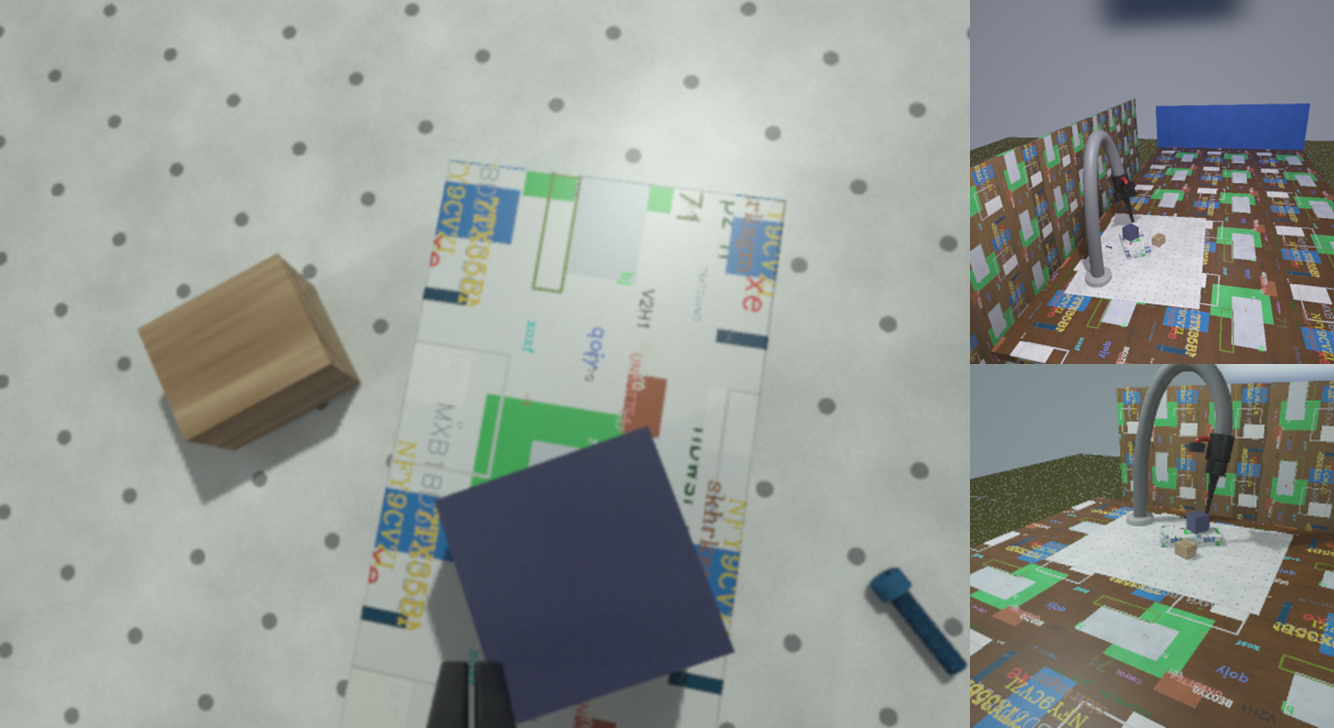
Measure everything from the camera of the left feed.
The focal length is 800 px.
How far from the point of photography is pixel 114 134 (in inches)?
10.83

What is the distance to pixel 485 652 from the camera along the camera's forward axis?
0.159 meters

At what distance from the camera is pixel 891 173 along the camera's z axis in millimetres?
244

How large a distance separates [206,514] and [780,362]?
181 millimetres

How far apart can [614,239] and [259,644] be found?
0.519 feet

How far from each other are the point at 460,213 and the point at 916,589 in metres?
0.165

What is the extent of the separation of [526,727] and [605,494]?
0.076 metres

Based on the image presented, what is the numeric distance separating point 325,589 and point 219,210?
0.421 ft

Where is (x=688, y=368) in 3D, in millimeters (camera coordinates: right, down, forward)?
(54, 1, 211)

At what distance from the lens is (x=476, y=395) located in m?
0.216

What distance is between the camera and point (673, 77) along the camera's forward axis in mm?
257

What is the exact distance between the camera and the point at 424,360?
0.220 m

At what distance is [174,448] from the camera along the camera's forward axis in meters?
0.252

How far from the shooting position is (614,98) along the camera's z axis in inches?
10.14

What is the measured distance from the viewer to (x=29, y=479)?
0.255 metres

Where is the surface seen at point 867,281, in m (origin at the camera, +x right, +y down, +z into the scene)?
(0.113, -0.024, 0.238)

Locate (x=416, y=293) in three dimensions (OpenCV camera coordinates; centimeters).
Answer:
(-2.2, -2.2, 25.3)
